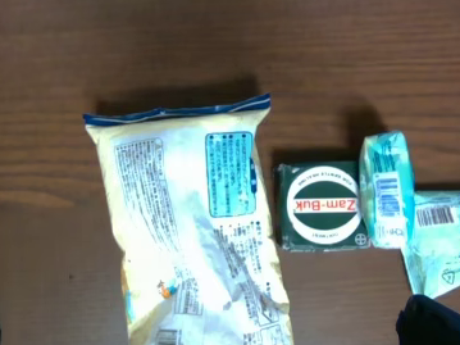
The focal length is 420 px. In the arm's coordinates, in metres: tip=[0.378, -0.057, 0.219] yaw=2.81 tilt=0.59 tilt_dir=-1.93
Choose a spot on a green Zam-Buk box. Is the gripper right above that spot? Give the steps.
Green Zam-Buk box: pixel (322, 222)
Going straight down, the gripper lands at: (189, 260)
Gap right in the image ≈ 0.095 m
Gap up in the image ≈ 0.026 m
Image right, in the arm's axes = (cos(yaw), sin(yaw)) = (cos(2.81), sin(2.81)) = (-0.946, 0.326)
Image up, in the arm's axes = (-sin(yaw), cos(yaw)) = (-0.326, -0.946)
Move = gap right × image right + gap up × image up = 0.095 × (-0.946, 0.326) + 0.026 × (-0.326, -0.946) = (-0.098, 0.006) m
Target = tip + move = (0.378, -0.057) + (-0.098, 0.006) = (0.280, -0.051) m
Distance to move = √((-0.098)² + 0.006²) = 0.098 m
Lined up (within 0.02 m)? 0.098 ≥ 0.02, so no
